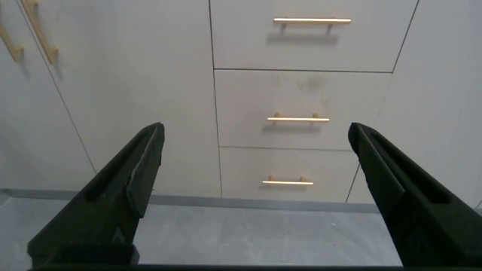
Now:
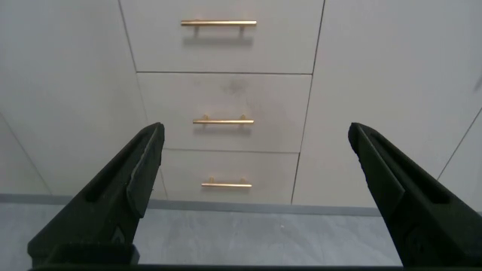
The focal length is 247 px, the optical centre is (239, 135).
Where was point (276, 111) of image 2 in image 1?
[349, 110]
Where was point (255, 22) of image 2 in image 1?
[350, 21]
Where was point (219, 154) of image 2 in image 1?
[283, 152]
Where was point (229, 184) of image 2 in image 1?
[287, 182]
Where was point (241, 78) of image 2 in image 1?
[320, 76]
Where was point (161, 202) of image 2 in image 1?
[214, 199]
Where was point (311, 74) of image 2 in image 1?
[391, 72]
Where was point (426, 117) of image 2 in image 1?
out of view
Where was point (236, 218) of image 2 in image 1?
[288, 216]
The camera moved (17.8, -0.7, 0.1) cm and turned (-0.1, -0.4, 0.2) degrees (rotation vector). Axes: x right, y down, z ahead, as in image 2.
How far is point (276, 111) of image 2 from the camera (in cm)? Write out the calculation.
In image 1: (349, 110)
Lens distortion: small
Corrected for the turn = (349, 110) rotated by (0.1, 0.4, -0.2) degrees = (351, 109)
Parallax in x = 351 - 276 = 75 px
Pixels from centre = 351 - 239 = 112 px
Depth = (focal length · move right - pixels from centre · move ahead) / parallax = (247 · 17.8 - 112 · 0.1) / 75 = (4396.6 - 11.2) / 75 = 4385.4 / 75 = 58.5 cm
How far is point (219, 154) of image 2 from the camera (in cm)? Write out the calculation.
In image 1: (283, 152)
Lens distortion: small
Corrected for the turn = (283, 152) rotated by (0.1, 0.4, -0.2) degrees = (285, 151)
Parallax in x = 285 - 219 = 66 px
Pixels from centre = 285 - 239 = 46 px
Depth = (focal length · move right - pixels from centre · move ahead) / parallax = (247 · 17.8 - 46 · 0.1) / 66 = (4396.6 - 4.6) / 66 = 4392 / 66 = 66.5 cm
